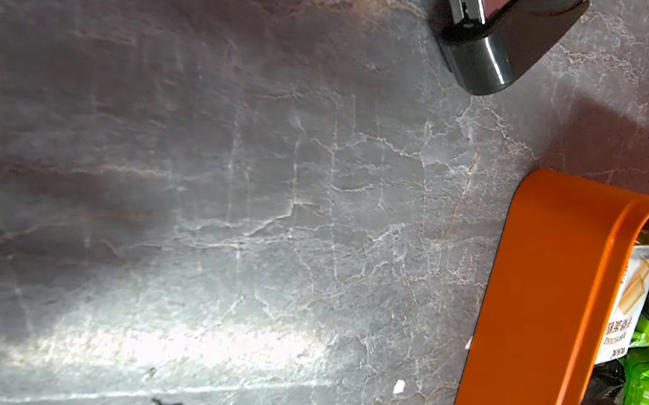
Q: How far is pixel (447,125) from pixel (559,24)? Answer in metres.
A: Estimated: 0.057 metres.
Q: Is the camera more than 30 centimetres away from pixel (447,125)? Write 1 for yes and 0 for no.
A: 0
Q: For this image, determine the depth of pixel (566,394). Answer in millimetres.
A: Around 169 millimetres.
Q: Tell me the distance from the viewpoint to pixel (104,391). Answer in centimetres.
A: That's 14.0 centimetres.
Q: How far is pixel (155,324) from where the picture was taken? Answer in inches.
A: About 5.6 inches.
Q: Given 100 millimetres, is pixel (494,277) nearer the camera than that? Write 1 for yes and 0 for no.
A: 0
